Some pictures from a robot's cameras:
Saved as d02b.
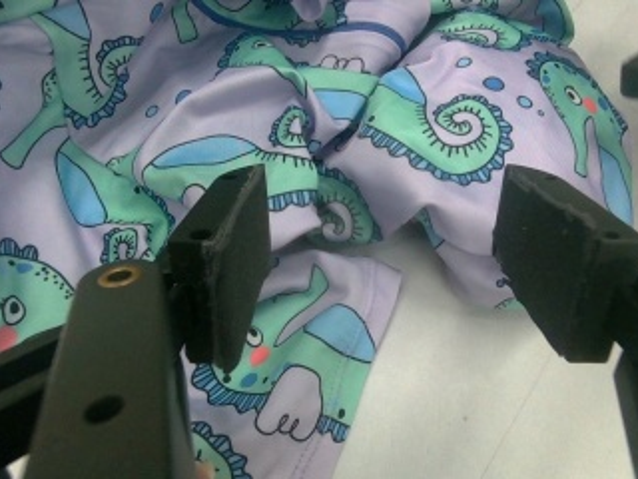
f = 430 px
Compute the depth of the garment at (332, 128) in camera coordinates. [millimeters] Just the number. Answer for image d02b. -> 166
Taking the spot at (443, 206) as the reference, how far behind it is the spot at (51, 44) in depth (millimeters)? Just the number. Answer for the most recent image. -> 26
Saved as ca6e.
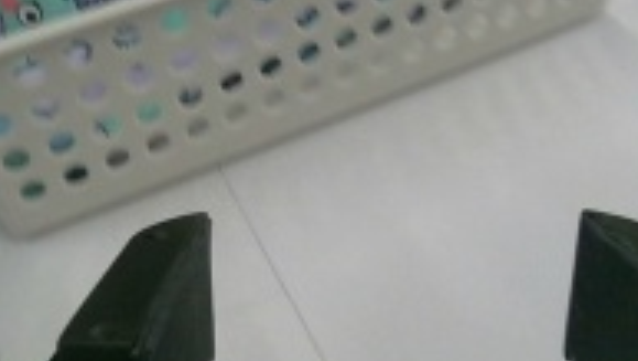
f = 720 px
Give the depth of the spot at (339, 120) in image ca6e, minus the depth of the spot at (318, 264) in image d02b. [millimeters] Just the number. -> 120
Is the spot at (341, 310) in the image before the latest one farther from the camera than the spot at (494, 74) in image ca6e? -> no
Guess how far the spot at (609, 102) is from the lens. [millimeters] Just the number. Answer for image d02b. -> 181
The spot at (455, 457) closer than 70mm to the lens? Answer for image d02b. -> no
